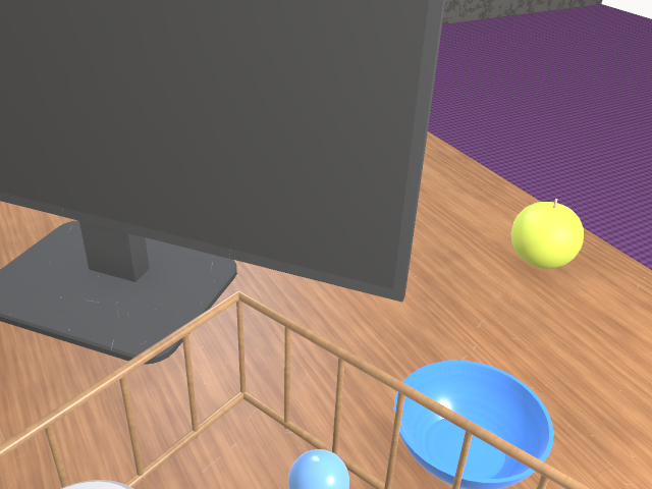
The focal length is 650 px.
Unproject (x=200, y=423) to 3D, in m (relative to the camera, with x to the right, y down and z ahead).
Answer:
(-0.098, 0.140, 0.512)

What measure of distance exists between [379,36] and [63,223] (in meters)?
0.48

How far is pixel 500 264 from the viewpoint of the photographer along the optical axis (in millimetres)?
723

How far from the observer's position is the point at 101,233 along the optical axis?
63.4 cm

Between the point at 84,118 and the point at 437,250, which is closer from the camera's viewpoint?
the point at 84,118

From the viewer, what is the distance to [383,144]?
18.49 inches

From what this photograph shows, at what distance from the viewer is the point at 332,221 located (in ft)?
1.71

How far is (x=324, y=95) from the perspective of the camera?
0.47 meters

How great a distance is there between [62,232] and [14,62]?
22.5cm

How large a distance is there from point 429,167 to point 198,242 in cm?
43.1

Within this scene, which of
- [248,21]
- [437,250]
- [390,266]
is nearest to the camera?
[248,21]

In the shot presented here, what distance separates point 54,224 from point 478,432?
22.10 inches

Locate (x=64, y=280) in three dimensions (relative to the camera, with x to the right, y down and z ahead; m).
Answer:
(-0.260, 0.036, 0.651)

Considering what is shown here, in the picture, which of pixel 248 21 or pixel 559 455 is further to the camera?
pixel 559 455

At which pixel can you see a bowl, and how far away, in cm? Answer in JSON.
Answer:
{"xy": [485, 408], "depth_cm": 53.1}

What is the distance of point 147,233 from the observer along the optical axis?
23.58 inches

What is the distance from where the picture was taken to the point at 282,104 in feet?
1.58

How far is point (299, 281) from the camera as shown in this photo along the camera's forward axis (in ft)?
2.24
